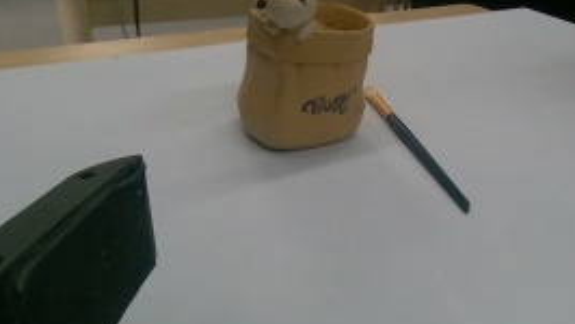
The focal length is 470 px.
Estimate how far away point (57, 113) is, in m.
0.308
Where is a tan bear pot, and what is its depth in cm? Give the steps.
Location: (301, 87)
Edges: (246, 69), (361, 83)
Size in the image = √((361 − 246)² + (83 − 69)²) = 116 px
True size ≈ 7.2 cm
Depth = focal length × true size / size in the image = 470 × 7.2 / 116 = 29.2 cm
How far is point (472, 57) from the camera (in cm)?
49.1
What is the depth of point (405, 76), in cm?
42.4
